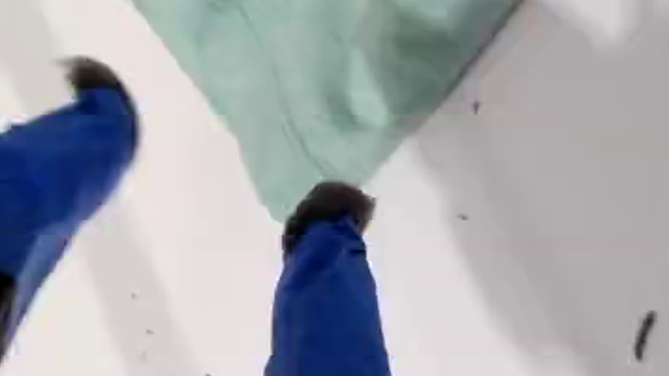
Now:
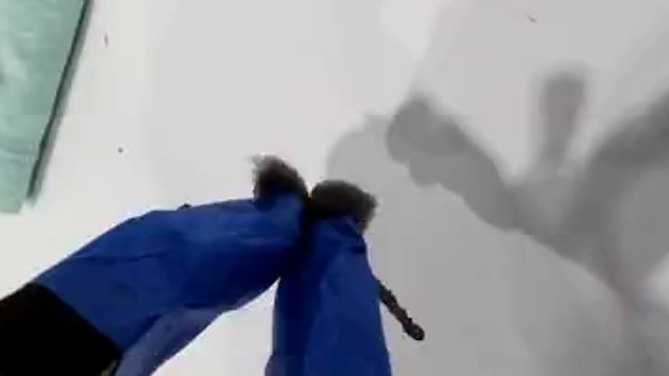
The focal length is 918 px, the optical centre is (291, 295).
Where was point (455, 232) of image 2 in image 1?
out of view
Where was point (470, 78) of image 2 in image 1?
out of view
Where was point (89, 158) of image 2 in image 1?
[421, 207]
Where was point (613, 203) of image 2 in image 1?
out of view
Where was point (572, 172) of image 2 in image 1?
out of view
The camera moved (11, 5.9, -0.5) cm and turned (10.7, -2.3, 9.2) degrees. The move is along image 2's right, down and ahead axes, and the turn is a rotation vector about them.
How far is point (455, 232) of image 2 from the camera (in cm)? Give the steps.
Same point in image 1: out of view, so can't triangulate
Estimated depth ≈ 19.6 cm
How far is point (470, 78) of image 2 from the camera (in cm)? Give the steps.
Same point in image 1: out of view, so can't triangulate
Estimated depth ≈ 18.7 cm
